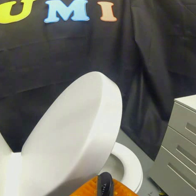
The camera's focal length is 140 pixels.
viewer distance to the spot at <125, 57> (cm) = 117.1
camera-nearest of the spot at <79, 27> and the spot at <190, 154> = spot at <190, 154>
camera range to the spot at <85, 193> (cm) = 9.0
